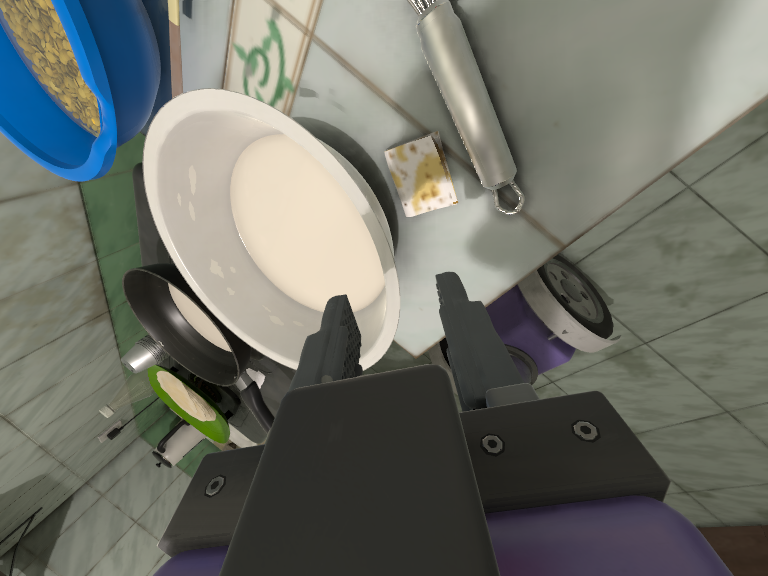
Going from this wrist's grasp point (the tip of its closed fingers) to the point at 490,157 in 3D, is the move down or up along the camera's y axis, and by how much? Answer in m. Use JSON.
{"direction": "up", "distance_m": 0.091}

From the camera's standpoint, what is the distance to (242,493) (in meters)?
0.066

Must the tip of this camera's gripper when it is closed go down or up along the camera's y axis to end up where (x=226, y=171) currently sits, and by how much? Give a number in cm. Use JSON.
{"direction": "up", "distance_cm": 11.5}

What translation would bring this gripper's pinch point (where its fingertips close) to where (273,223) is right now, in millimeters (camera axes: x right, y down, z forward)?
(-112, -72, 137)

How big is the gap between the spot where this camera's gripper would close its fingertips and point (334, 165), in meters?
0.085

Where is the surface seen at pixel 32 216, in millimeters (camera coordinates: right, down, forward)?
(-537, -109, 471)

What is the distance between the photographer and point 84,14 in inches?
7.46

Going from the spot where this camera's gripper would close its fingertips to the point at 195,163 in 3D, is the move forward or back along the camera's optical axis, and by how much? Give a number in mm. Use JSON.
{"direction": "forward", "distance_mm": 95}

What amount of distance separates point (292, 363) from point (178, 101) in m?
0.227

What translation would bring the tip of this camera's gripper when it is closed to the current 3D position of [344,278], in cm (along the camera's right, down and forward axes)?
(-4.4, -1.9, 13.6)

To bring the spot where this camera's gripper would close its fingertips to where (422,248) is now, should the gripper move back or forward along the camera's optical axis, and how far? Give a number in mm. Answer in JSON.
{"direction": "forward", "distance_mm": 119}

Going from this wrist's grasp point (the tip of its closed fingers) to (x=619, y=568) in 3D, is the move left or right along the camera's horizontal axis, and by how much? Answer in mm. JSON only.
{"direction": "right", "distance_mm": 26}

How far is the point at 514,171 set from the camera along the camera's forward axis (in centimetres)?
19.9

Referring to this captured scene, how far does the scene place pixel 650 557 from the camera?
42 mm

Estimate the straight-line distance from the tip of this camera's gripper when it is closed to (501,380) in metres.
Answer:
0.079

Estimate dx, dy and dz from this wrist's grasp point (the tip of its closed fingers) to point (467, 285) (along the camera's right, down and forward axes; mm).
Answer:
(69, -12, 120)

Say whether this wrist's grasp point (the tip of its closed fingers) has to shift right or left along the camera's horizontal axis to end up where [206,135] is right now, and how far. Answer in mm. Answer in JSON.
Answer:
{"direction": "left", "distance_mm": 138}

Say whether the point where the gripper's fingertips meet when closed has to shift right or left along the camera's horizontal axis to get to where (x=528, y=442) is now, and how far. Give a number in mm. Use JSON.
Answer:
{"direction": "right", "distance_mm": 22}

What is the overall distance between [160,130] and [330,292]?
0.596ft

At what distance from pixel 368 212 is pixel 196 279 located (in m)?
0.222
